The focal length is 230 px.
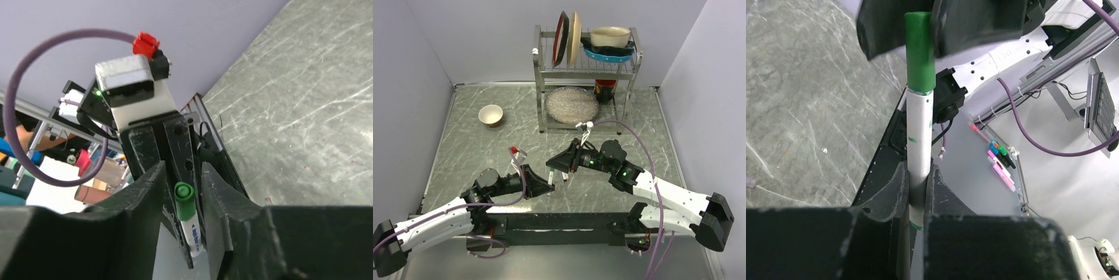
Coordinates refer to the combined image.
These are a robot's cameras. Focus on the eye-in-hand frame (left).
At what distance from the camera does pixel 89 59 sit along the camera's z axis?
61.4cm

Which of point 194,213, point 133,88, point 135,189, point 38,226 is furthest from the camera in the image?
point 133,88

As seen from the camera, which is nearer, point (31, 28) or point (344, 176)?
point (344, 176)

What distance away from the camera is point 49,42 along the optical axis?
0.18 meters

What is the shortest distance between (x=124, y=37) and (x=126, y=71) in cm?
3.9

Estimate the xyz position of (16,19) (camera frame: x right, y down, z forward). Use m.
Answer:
(-0.402, -0.277, 0.523)

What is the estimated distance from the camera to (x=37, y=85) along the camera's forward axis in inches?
24.46

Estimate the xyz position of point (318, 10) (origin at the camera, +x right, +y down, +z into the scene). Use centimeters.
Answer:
(28.1, -28.4, 49.9)

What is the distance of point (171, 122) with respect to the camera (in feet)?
0.67

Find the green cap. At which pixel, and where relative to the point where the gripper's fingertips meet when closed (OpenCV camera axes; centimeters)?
(184, 198), offset (0.1, 1.6, -1.5)

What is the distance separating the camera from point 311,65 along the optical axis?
452mm

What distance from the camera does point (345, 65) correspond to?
394 millimetres

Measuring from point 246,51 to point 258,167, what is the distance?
1.188 feet

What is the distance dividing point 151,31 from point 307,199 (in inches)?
21.13

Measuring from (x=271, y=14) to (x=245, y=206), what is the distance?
2.288ft

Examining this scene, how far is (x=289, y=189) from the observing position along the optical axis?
37.7 centimetres

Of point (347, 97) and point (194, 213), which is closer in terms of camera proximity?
point (194, 213)

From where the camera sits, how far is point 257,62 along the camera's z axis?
23.10 inches
